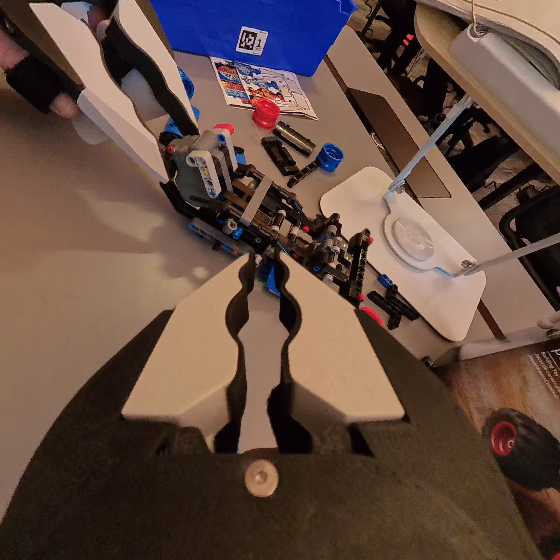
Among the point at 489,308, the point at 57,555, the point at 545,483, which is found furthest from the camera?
the point at 489,308

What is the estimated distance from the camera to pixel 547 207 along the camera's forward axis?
1.120 metres

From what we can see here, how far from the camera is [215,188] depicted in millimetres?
195

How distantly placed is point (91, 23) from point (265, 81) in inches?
11.20

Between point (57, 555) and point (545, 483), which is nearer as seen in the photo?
point (57, 555)

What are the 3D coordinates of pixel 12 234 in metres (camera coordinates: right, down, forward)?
(-0.187, -0.031, 0.185)

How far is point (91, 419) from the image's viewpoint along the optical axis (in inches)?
2.34

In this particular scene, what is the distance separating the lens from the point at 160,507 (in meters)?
0.044

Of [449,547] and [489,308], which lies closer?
[449,547]

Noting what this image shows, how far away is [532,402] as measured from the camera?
212 millimetres

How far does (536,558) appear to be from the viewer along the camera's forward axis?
46 mm

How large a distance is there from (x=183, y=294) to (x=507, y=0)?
0.313 meters

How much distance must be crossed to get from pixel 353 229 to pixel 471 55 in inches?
6.67

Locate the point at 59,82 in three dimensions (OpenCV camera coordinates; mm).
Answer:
(-132, -117, 162)

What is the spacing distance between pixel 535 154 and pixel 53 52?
323mm

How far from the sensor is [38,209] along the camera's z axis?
0.658ft

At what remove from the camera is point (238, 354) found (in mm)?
77

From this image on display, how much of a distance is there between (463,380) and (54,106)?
0.363 meters

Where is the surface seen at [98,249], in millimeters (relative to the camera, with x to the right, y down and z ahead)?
(-139, -23, 205)

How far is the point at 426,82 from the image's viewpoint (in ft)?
6.655

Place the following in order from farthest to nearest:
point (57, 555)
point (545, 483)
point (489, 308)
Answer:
point (489, 308) > point (545, 483) > point (57, 555)

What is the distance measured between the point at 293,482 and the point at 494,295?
454 mm
